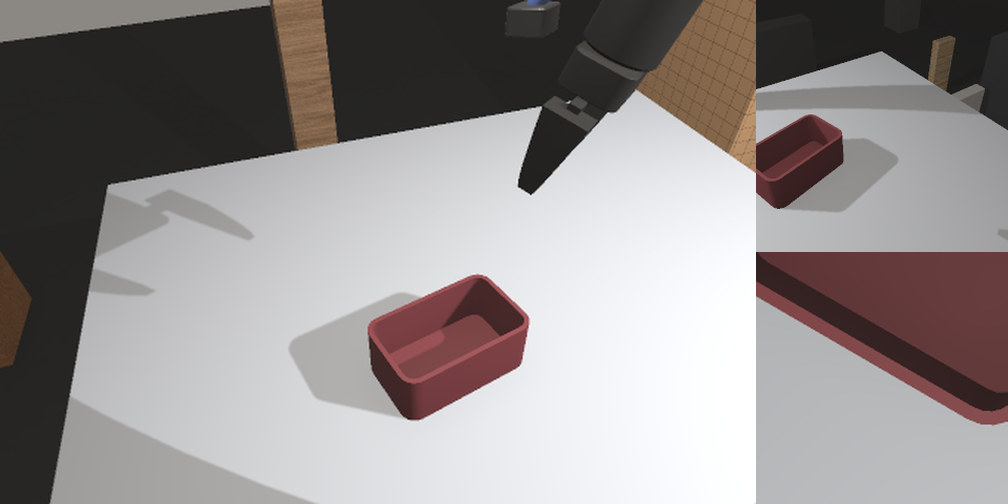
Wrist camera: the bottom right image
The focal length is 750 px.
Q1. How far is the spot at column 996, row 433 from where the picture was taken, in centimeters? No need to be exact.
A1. Estimated at 39 centimeters.

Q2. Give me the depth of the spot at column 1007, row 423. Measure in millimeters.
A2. I'd estimate 388 millimeters.

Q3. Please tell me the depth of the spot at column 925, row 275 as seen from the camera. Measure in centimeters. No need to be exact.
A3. Approximately 39 centimeters.

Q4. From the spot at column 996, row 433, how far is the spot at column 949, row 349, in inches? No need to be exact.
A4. Approximately 2 inches.

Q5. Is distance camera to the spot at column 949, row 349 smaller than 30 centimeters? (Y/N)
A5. N

